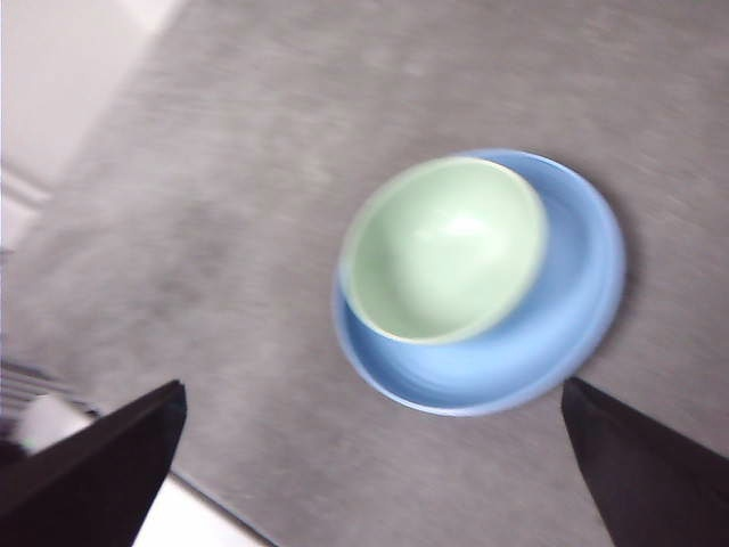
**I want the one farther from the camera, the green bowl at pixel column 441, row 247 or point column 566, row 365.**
green bowl at pixel column 441, row 247

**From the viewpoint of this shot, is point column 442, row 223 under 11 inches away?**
No.

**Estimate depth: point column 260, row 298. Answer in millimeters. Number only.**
467

